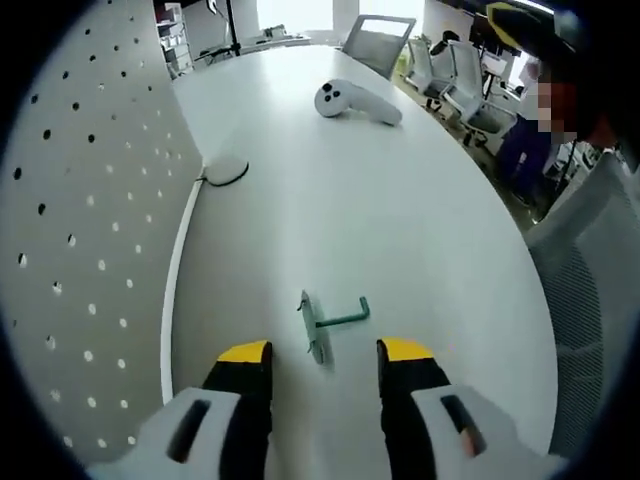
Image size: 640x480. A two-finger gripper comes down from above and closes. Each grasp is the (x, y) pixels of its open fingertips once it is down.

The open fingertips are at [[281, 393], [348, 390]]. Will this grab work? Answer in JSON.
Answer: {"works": false, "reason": "misses"}

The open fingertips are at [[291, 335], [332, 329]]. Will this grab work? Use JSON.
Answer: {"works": true}

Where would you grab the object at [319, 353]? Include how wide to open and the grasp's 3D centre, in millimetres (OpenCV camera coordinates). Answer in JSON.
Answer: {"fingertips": [[289, 331], [333, 322]], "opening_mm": 29, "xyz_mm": [-7, 52, 126]}

